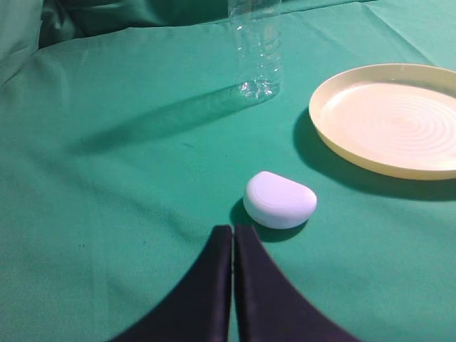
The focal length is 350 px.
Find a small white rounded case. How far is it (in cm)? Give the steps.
Pixel: (278, 199)
Opposite edges: (245, 190), (310, 216)
Apparent size = √((310 - 245)² + (216 - 190)²) = 70 px
Physical size ≈ 5.5 cm
Distance from the camera = focal length × physical size / apparent size = 350 × 5.5 / 70 = 27.5 cm
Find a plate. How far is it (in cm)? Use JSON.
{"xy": [392, 120], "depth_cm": 36.1}
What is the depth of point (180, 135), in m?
0.409
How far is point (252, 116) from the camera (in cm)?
41.3
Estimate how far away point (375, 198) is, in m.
0.293
